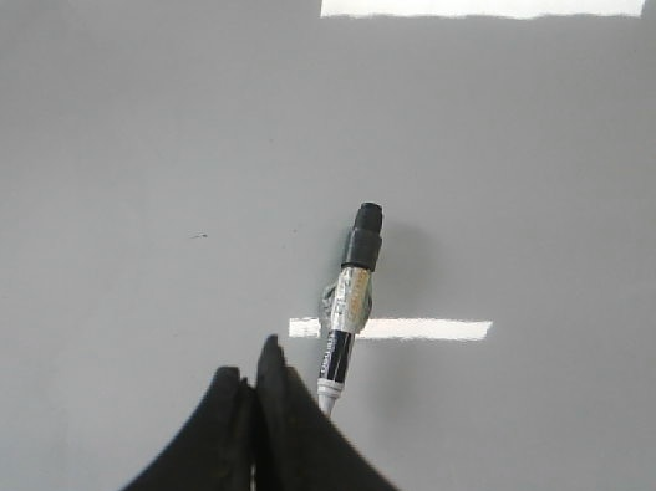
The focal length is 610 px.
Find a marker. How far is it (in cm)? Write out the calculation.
Pixel: (352, 286)
Endpoints: (333, 405), (369, 203)
Span in the image = sqrt((369 - 333)^2 + (405 - 203)^2) = 205 px
Real span ≈ 11.9 cm
Distance = focal length * real span / span in the image = 610 * 11.9 / 205 = 35.4 cm
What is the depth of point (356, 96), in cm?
39.5
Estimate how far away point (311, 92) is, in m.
0.395
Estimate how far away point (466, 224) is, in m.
0.382
